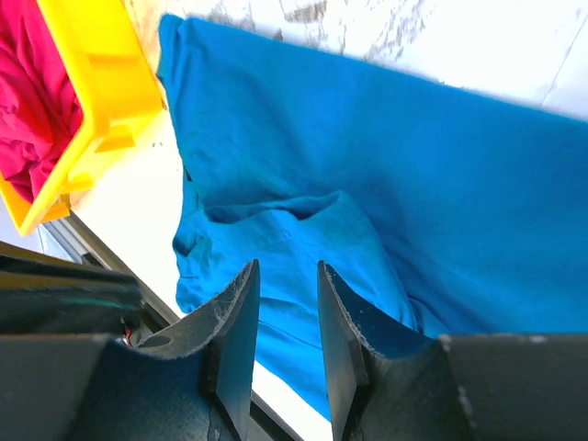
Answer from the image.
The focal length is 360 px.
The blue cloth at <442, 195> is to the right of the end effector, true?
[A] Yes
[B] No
[A]
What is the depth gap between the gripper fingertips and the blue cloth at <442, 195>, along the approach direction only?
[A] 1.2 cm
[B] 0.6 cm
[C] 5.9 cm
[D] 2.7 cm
[D]
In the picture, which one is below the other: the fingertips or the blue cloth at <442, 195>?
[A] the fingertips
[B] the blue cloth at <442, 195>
[A]
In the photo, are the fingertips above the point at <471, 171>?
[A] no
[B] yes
[A]
